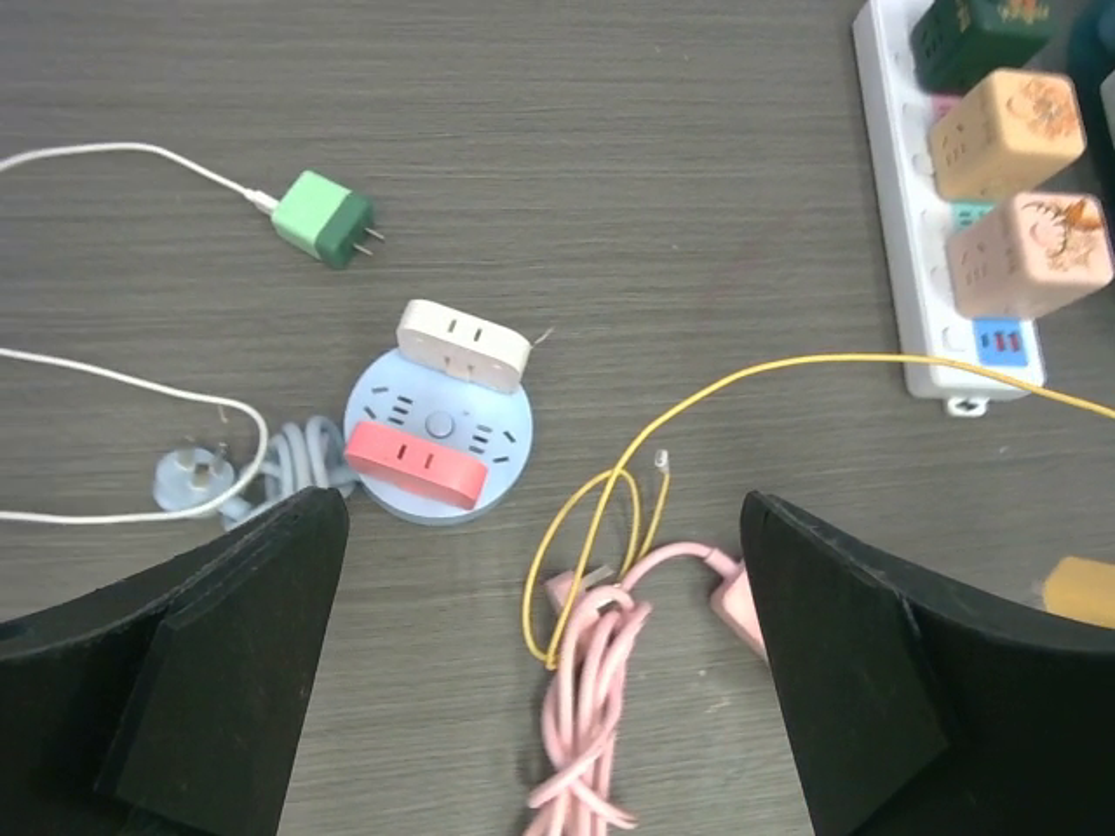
Query: wondering how long the white adapter at <459, 343> is
I need it in m. Answer in a sentence.
Result: Taking its longest dimension, the white adapter at <459, 343> measures about 0.062 m.
Query: Next: the round blue power strip or the white adapter at <459, 343>, which is closer to the camera? Answer in a sentence.
Result: From the camera's viewpoint, the closer of the round blue power strip and the white adapter at <459, 343> is the white adapter.
Query: Jaw opening for the green charger at <319, 216> (m)? Answer in a sentence.
Result: Width-wise, the green charger at <319, 216> comes in at 0.049 m.
